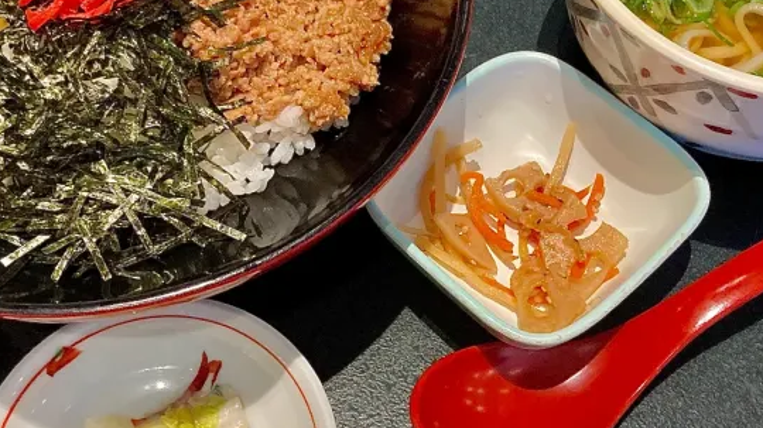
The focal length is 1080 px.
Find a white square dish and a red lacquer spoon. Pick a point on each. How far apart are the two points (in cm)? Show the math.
White square dish: pixel (536, 130), depth ≈ 34.8 cm
Red lacquer spoon: pixel (619, 362), depth ≈ 30.7 cm
Gap across the image ≈ 7.1 cm
Depth gap = 34.8 - 30.7 = 4.1 cm
Distance = sqrt(gap across the image^2 + depth gap^2) = sqrt(7.1^2 + 4.1^2) = 8.2 cm
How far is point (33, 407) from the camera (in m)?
0.290
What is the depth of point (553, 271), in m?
0.315
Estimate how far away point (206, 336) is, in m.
0.301
